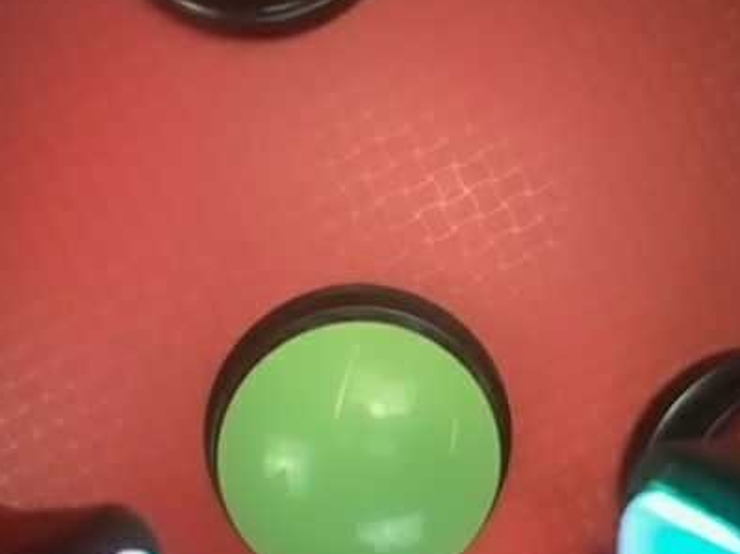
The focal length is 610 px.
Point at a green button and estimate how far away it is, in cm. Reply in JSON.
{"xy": [358, 460], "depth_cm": 15.0}
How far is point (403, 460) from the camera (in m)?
0.151
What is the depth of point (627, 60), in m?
0.183
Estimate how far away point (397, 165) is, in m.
0.179
